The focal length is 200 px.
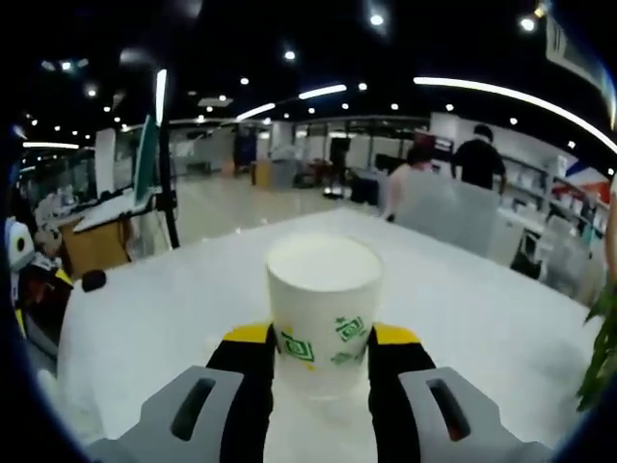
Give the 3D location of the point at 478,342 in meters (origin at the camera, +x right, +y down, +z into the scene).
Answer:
(0.301, 0.204, 0.256)

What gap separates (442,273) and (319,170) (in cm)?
539.2

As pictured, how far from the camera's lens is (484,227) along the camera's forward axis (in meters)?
0.625

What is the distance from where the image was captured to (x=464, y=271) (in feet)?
1.660

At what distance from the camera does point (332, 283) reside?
0.240ft

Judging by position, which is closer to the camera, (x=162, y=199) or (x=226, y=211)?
(x=162, y=199)

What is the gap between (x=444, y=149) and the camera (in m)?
2.207

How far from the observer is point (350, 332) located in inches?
3.06

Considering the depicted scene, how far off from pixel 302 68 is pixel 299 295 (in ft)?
14.196

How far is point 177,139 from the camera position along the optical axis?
442.9 cm

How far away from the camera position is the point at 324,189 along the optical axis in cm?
535.1

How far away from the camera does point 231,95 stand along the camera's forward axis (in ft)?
12.735

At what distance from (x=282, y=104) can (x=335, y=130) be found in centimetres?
172.5

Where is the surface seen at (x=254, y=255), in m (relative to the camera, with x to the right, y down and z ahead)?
(-0.170, 0.055, 0.528)

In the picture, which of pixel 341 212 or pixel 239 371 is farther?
pixel 341 212

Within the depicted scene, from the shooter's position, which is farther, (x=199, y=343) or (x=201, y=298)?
(x=201, y=298)

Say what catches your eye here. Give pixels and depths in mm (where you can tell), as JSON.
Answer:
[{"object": "counter", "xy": [145, 318]}, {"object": "green-printed cup", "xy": [323, 313], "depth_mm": 72}]

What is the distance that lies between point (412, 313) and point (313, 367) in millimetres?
339
